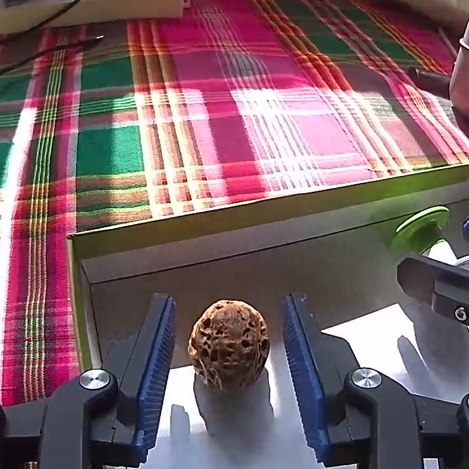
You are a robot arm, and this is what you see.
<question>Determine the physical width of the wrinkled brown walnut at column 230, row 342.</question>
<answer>I'd say 0.027 m.</answer>
